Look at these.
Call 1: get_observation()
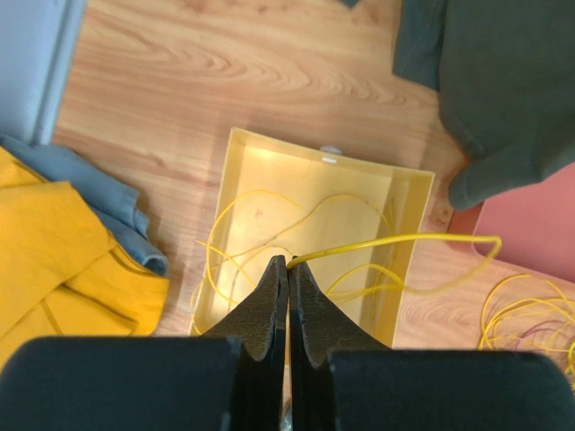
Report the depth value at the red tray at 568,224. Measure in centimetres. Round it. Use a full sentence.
From where the picture was taken, the red tray at 568,224 is about 40 centimeters away.
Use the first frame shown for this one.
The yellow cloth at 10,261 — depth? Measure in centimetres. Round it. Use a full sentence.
The estimated depth of the yellow cloth at 10,261 from the camera is 33 centimeters.
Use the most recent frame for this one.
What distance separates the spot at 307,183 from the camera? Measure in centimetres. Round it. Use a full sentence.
The distance from the camera to the spot at 307,183 is 40 centimeters.
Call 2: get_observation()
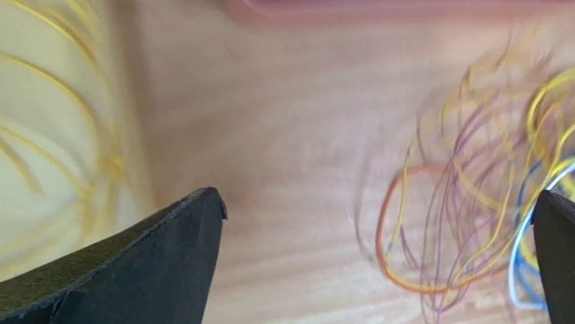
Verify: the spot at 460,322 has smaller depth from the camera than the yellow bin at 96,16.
no
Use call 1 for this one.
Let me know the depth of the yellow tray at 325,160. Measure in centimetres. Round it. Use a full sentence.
Looking through the camera, the yellow tray at 325,160 is about 37 centimeters away.
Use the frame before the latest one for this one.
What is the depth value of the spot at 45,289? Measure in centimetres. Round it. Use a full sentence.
The image puts the spot at 45,289 at a depth of 33 centimeters.
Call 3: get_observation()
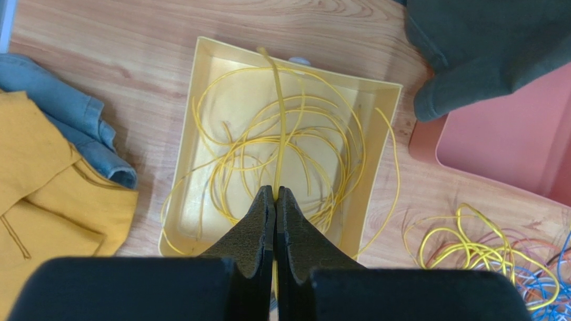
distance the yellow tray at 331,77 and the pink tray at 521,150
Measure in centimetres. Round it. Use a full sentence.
The segment joining the yellow tray at 331,77 and the pink tray at 521,150 has a length of 24 centimeters.
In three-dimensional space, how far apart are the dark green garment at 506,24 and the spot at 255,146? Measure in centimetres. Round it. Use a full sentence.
The actual distance between the dark green garment at 506,24 and the spot at 255,146 is close to 24 centimeters.
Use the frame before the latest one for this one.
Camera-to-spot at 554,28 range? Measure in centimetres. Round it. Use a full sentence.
Looking through the camera, the spot at 554,28 is about 31 centimeters away.
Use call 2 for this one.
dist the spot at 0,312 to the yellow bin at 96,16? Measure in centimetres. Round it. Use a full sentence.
From the spot at 0,312 to the yellow bin at 96,16 it is 22 centimeters.
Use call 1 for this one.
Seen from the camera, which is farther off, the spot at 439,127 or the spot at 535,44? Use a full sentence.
Looking at the spot at 439,127 and the spot at 535,44, the one further back is the spot at 439,127.
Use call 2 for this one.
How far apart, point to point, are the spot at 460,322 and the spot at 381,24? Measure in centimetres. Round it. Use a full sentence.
As the crow flies, the spot at 460,322 to the spot at 381,24 is 17 centimeters.
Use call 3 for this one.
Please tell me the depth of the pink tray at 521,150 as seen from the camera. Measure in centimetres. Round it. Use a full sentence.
From where the picture was taken, the pink tray at 521,150 is about 39 centimeters away.
